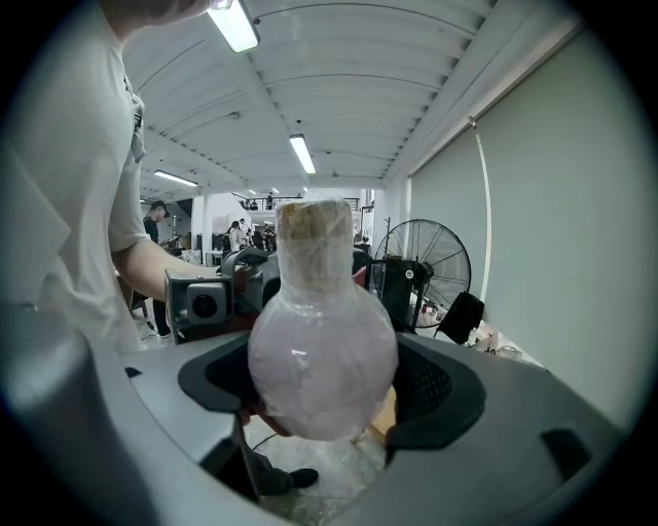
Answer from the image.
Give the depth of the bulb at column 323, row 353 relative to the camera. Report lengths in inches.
Approximately 2.7 in
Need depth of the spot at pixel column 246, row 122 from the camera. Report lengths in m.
Approximately 1.701 m
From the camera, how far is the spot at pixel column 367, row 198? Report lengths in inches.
Approximately 174.1 in
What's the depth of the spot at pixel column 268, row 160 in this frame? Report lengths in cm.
Approximately 299.2 cm
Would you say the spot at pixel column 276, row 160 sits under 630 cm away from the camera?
Yes
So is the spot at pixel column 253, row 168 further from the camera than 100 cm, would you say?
Yes
